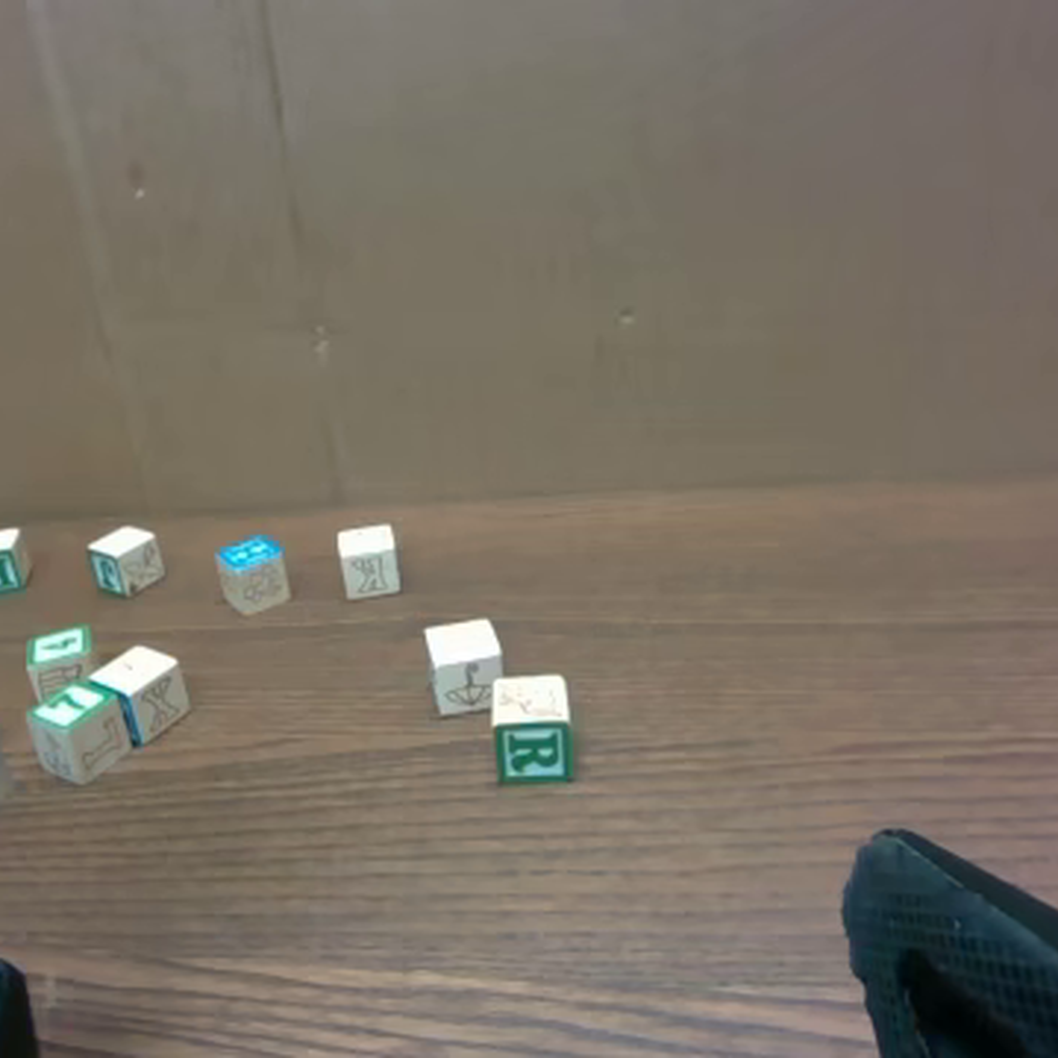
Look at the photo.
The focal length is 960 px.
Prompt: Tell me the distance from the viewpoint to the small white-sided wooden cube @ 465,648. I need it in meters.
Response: 0.419 m

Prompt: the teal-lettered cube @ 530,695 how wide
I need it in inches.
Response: 1.1 in

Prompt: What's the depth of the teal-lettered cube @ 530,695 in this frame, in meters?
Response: 0.381 m

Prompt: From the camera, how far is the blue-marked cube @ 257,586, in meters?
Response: 0.535 m

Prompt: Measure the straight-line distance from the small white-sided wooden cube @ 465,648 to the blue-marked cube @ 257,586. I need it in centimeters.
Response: 15.9 cm

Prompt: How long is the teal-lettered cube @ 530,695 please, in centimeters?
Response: 4.0 cm

